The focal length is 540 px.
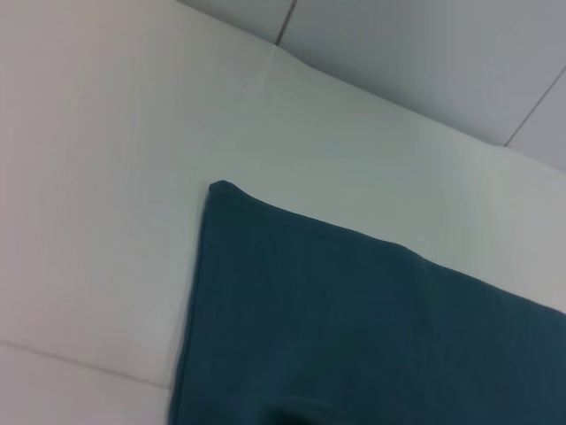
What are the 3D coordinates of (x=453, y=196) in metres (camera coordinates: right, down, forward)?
(0.201, -0.023, 0.616)

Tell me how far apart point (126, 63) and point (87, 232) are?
0.806 feet

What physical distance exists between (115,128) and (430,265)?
11.55 inches

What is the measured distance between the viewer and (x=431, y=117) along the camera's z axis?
2.579ft

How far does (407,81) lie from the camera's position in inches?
29.76

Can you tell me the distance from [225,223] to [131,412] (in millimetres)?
165

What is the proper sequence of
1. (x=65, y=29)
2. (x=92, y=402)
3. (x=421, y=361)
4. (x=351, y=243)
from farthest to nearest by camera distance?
(x=65, y=29), (x=351, y=243), (x=421, y=361), (x=92, y=402)

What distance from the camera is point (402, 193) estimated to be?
570 millimetres

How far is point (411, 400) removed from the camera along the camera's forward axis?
0.35 m

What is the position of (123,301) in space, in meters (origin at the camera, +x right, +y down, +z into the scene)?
(-0.089, 0.050, 0.315)

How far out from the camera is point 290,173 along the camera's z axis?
0.51m

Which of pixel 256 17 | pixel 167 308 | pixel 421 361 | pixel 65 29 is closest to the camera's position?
pixel 167 308

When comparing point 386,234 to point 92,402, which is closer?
point 92,402

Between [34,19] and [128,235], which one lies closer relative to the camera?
[128,235]

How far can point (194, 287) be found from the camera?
0.35 m

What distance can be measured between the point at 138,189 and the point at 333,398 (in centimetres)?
20.0

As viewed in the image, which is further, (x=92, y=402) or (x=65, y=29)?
(x=65, y=29)

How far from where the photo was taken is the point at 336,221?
1.558 feet

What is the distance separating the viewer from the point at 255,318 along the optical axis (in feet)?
1.13

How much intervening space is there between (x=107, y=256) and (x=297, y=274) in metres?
0.14

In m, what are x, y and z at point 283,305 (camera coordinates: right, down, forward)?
(0.004, 0.060, 0.365)

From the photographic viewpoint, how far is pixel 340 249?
43.9cm

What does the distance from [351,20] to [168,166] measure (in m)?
0.40
